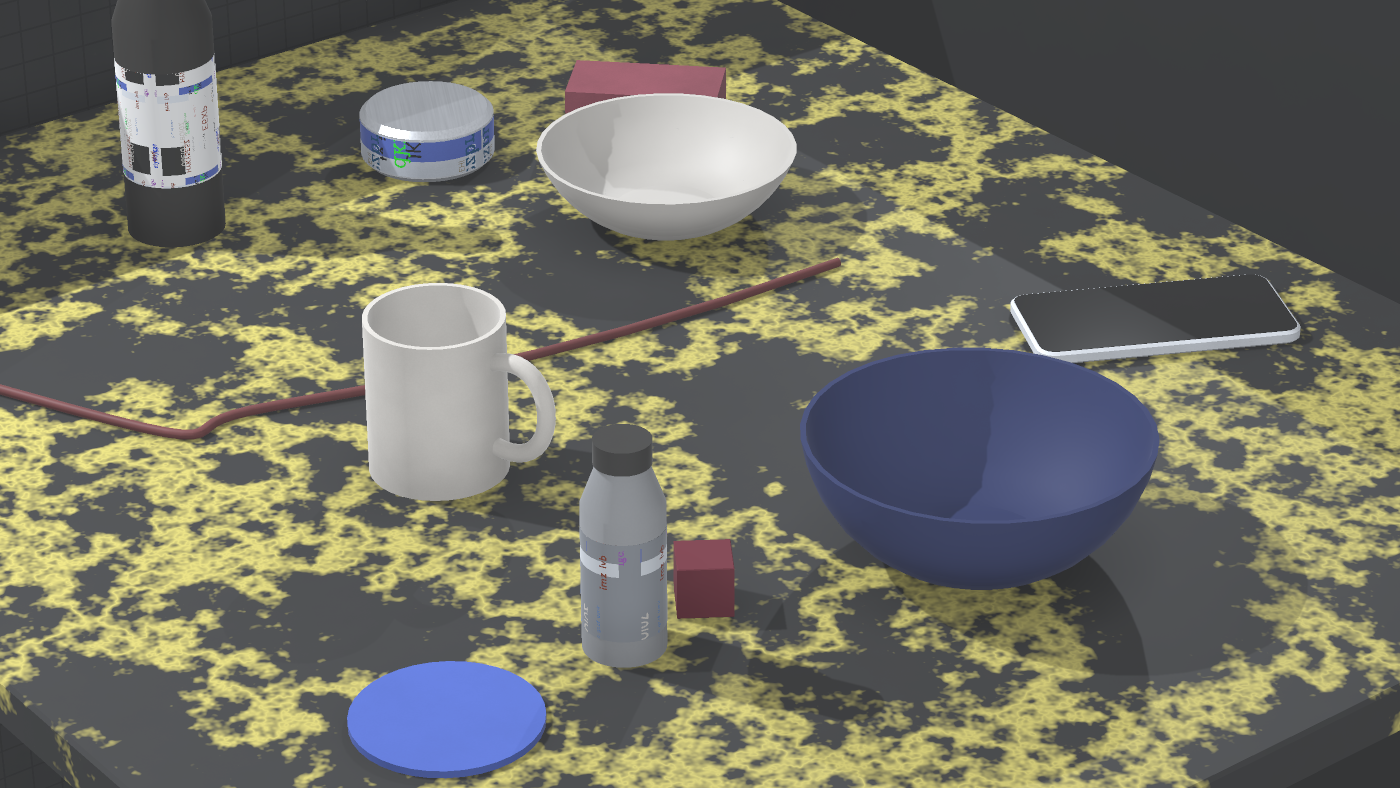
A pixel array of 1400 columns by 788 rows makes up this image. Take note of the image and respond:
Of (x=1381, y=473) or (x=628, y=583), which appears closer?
(x=628, y=583)

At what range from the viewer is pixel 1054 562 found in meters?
1.962

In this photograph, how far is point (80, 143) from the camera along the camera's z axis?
2.484m

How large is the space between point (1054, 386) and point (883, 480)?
0.347 ft

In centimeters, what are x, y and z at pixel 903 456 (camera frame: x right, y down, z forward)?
(11.0, 3.4, 208.2)

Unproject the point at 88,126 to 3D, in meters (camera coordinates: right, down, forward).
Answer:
(-0.397, -0.174, 2.507)

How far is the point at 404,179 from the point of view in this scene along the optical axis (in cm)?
243.3

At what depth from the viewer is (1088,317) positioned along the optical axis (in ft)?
7.397

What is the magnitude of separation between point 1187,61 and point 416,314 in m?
0.621

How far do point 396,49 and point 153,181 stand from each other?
326mm

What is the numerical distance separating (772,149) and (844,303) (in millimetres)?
154

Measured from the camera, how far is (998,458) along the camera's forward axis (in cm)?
208.8

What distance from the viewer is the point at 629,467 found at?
189.3 centimetres

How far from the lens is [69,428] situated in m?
2.156

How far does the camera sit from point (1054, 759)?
186.9cm

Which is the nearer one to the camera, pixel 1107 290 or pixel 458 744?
pixel 458 744

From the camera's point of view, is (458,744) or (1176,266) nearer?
(458,744)
